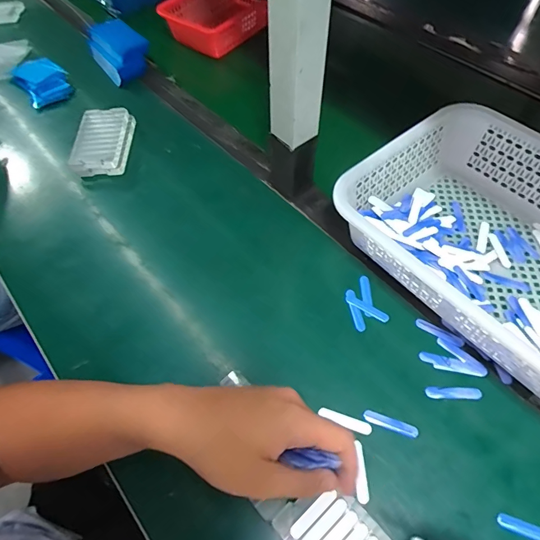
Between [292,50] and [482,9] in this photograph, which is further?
[482,9]

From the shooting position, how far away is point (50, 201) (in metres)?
0.55

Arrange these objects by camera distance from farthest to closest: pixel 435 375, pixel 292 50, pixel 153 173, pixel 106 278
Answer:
pixel 153 173
pixel 106 278
pixel 435 375
pixel 292 50

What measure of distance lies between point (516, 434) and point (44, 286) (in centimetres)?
53.4

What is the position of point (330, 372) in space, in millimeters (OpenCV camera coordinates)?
(64, 109, 425)

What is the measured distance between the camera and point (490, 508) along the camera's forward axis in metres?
0.35

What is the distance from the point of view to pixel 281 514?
339 mm

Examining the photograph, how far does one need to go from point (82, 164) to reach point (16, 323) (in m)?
0.49

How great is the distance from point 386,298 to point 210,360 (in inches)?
8.30

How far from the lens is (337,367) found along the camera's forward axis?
1.398ft

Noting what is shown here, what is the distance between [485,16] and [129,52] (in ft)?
3.87

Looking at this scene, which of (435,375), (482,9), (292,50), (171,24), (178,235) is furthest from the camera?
(482,9)

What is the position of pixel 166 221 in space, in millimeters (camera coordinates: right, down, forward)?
(-139, -65, 531)

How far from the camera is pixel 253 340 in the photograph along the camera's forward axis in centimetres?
44.2

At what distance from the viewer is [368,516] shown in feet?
1.13

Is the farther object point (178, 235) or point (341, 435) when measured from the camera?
point (178, 235)

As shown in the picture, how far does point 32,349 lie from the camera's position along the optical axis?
2.883ft

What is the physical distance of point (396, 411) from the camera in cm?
39.7

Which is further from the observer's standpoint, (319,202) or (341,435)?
(319,202)

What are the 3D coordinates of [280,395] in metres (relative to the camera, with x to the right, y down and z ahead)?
(0.007, 0.093, 0.294)

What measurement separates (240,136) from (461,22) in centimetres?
115.0

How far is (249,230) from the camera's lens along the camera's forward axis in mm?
522

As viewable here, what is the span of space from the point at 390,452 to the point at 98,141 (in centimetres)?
55.4
